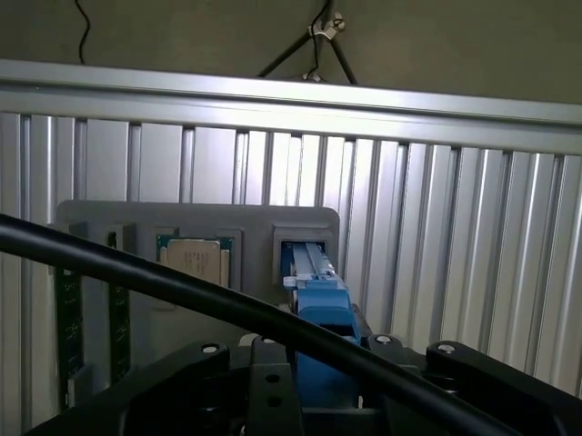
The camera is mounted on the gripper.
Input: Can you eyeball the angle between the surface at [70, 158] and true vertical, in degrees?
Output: 90°
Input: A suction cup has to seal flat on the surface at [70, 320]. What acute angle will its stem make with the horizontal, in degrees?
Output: 25°
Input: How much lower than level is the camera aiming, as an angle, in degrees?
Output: 85°
